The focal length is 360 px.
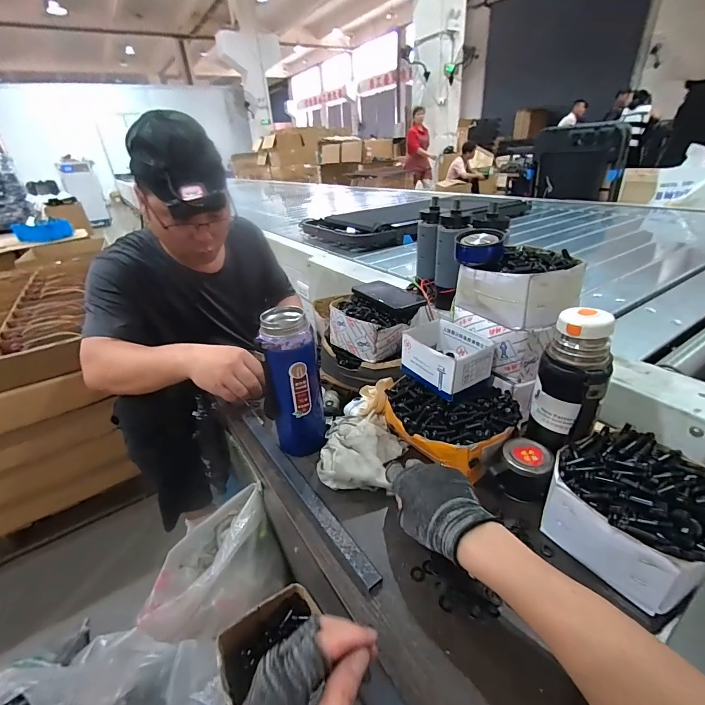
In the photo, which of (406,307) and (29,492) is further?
(29,492)

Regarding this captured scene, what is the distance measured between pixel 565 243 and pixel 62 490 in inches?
72.36

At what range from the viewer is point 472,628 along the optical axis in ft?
1.151

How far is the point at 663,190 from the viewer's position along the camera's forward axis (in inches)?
71.87

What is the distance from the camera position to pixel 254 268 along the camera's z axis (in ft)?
3.326

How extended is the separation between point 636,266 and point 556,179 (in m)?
1.391

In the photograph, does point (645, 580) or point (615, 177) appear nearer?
point (645, 580)

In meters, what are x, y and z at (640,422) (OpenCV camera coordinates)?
(0.442, 0.107, 0.555)

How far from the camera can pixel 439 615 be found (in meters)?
0.363

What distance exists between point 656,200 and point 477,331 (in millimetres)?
2032

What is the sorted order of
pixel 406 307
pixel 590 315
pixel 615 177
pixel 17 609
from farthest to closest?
pixel 615 177
pixel 17 609
pixel 406 307
pixel 590 315

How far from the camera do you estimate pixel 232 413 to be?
2.187 ft

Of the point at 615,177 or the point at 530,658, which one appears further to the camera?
the point at 615,177

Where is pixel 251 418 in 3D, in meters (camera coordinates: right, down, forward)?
(-0.179, 0.118, 0.645)

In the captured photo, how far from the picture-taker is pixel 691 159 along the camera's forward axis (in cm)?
175.7

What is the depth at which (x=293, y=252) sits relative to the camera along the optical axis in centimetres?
158.1

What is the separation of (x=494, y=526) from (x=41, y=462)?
1.307 m

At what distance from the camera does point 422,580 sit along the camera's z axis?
394 mm

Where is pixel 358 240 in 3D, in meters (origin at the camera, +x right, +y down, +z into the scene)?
(0.023, -0.439, 1.416)

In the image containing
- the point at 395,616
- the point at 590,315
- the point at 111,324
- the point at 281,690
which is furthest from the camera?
the point at 111,324

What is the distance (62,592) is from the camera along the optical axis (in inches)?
42.01

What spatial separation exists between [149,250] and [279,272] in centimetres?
34.3

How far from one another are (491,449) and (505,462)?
23 millimetres
